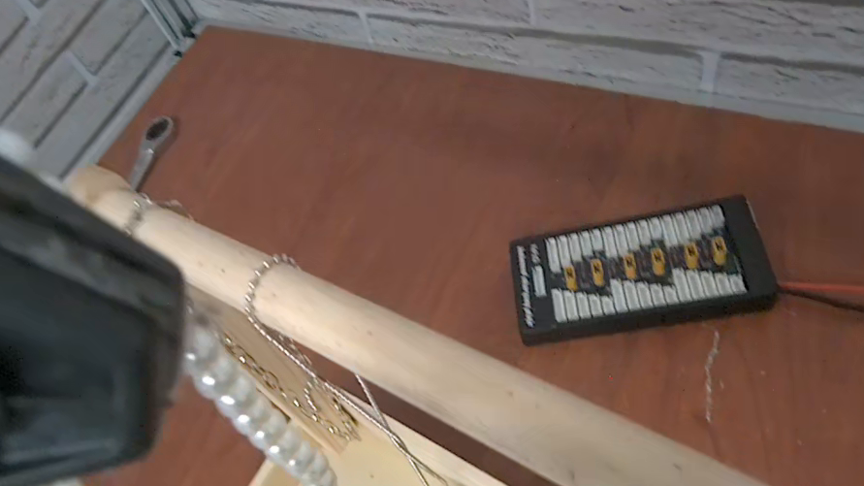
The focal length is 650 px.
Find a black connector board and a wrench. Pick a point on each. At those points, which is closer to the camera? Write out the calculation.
Black connector board: pixel (677, 265), depth ~ 39.0 cm
Wrench: pixel (159, 132), depth ~ 66.5 cm
Comparison: 39.0 < 66.5
Closer to the camera: black connector board
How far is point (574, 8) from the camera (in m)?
0.471
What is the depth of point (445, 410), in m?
0.153
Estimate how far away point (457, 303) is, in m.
0.449
